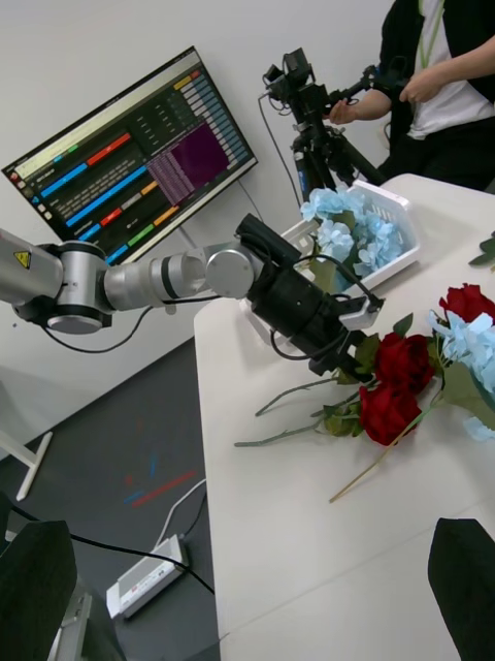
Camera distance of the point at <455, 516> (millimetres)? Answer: 419
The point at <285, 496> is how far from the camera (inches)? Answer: 22.0
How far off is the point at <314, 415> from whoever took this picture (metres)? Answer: 0.638
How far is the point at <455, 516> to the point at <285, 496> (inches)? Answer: 8.6
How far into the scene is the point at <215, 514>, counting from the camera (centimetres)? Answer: 60.6
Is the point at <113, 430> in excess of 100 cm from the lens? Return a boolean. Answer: true
